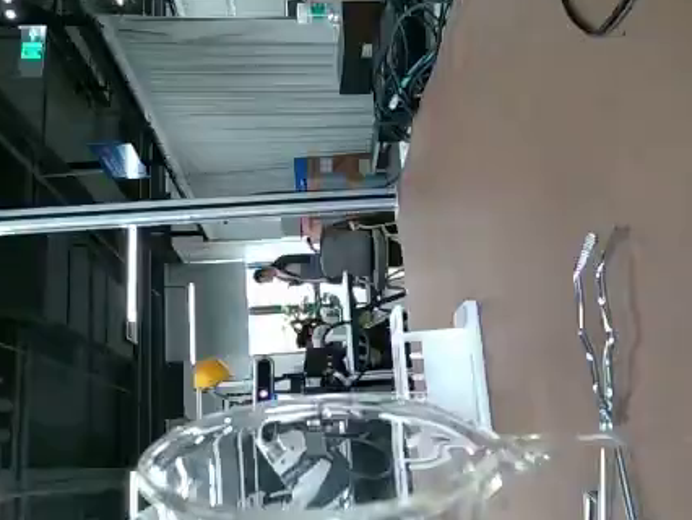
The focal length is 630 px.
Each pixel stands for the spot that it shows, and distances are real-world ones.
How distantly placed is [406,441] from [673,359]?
0.836 feet

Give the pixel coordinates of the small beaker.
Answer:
(319, 514)

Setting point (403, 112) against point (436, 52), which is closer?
point (436, 52)

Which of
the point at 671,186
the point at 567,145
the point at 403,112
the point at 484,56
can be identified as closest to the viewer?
the point at 671,186

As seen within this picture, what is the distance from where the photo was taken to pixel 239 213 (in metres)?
1.322

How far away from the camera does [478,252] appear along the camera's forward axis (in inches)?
28.49

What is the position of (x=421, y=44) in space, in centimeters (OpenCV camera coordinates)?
(11.4, -32.0, 95.6)

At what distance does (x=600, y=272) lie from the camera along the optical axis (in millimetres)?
412

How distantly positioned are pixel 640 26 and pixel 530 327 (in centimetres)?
28.0

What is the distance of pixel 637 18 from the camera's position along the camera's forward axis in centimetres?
35.9

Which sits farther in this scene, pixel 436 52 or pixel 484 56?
pixel 436 52

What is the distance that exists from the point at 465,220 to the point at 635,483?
0.445 metres

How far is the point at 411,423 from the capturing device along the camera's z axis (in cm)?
14.0

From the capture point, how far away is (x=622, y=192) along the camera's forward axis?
0.384 metres

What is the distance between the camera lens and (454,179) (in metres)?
0.824

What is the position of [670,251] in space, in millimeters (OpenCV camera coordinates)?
(176, -5, 331)

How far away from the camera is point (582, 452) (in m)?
0.452

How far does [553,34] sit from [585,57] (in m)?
0.066
